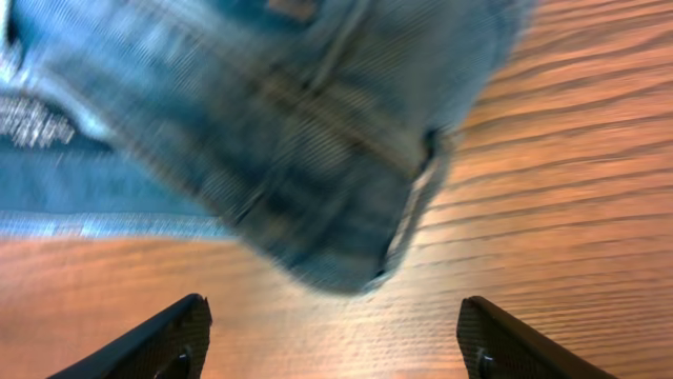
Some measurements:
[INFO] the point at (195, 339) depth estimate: 85 millimetres
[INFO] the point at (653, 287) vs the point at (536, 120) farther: the point at (653, 287)
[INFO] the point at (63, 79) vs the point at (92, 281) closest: the point at (63, 79)
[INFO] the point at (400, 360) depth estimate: 177 millimetres
